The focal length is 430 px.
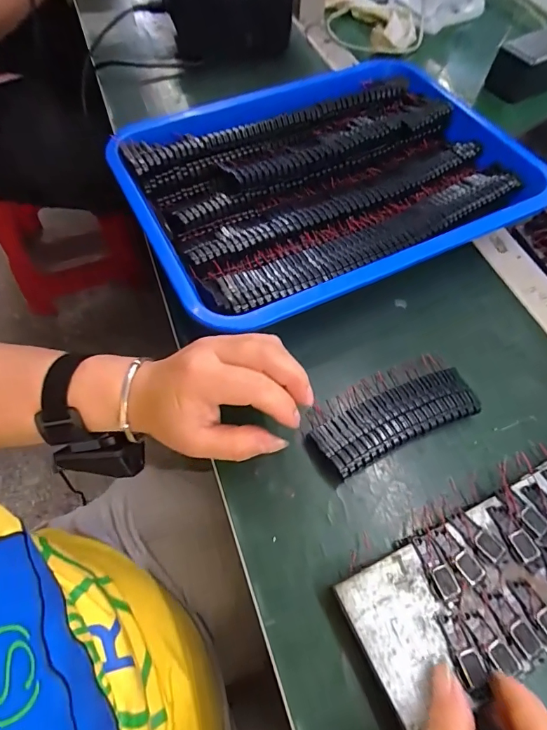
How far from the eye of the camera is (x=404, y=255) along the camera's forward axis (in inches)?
13.47

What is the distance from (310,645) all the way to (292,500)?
81 millimetres

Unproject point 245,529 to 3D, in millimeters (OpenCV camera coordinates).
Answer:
(-19, 106, 282)

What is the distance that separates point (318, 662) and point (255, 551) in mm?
68

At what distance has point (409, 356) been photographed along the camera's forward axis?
357 mm

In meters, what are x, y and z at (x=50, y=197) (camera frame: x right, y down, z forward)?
(-0.506, -0.379, 0.937)

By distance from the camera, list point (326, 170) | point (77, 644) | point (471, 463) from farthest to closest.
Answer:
1. point (326, 170)
2. point (471, 463)
3. point (77, 644)

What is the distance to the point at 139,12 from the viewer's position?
583mm

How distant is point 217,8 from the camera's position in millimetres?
500

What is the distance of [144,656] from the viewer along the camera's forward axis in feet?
0.994

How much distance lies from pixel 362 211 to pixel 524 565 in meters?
0.296

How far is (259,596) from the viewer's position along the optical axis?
10.40 inches

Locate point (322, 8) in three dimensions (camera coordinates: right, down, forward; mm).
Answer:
(71, -519, 616)

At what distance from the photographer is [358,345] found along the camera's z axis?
35.5 centimetres

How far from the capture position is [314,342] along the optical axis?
344 millimetres

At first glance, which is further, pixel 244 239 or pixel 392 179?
pixel 392 179

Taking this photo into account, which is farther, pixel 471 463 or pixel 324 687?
pixel 471 463

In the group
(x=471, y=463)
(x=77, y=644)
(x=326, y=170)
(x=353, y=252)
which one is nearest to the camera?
(x=77, y=644)

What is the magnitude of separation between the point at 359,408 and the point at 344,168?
248 millimetres

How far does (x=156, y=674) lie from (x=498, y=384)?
331 millimetres

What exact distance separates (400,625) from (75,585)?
205 millimetres

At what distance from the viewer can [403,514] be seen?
0.294 meters

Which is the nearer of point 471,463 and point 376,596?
point 376,596
